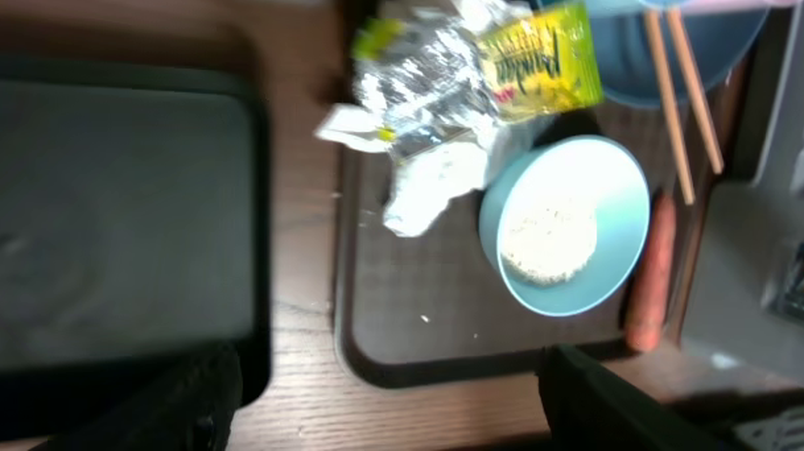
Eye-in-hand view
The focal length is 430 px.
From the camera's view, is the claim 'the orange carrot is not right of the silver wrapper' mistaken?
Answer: Yes.
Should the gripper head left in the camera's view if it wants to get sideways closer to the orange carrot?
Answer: No.
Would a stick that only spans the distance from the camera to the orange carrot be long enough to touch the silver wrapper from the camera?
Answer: Yes.
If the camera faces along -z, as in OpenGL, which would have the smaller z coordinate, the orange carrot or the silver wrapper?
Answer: The orange carrot.
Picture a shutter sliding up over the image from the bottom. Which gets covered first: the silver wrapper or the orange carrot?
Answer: The orange carrot.
